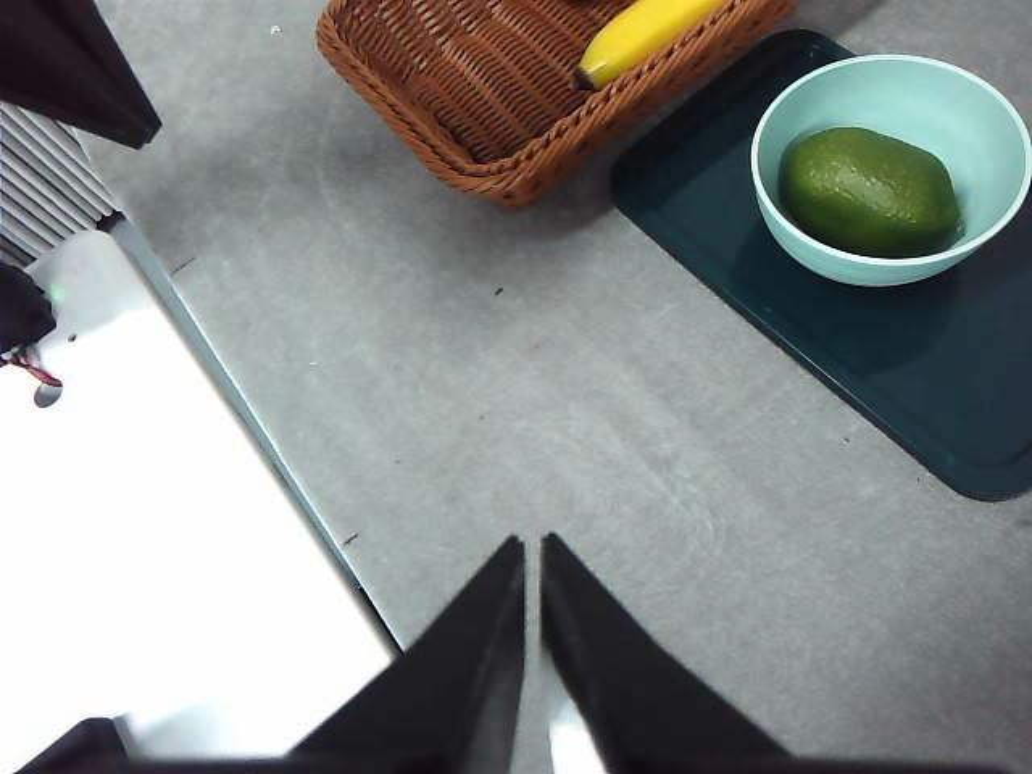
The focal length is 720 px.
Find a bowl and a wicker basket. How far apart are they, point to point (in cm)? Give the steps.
Bowl: at (919, 100), depth ≈ 36.3 cm
Wicker basket: at (468, 76), depth ≈ 47.7 cm
Gap across the image ≈ 24.2 cm
Depth gap = 47.7 - 36.3 = 11.4 cm
Distance = sqrt(gap across the image^2 + depth gap^2) = sqrt(24.2^2 + 11.4^2) = 26.8 cm
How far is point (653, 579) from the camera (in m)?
0.340
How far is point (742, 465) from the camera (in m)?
0.354
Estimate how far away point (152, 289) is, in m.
0.471
